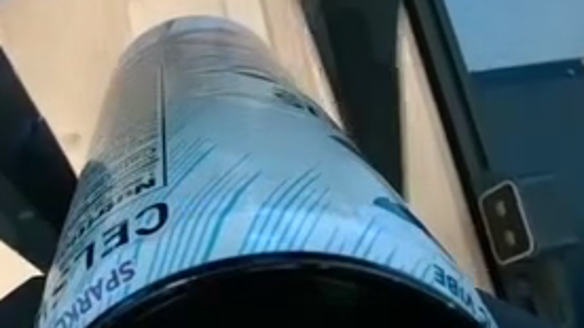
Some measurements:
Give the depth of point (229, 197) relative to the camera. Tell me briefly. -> Measured from the camera, point (229, 197) is 83 millimetres away.
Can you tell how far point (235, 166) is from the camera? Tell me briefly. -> In camera coordinates, point (235, 166) has a depth of 91 millimetres.
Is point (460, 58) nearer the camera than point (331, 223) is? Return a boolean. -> False
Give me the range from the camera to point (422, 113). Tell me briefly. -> The distance between the lens and point (422, 113) is 480 millimetres.
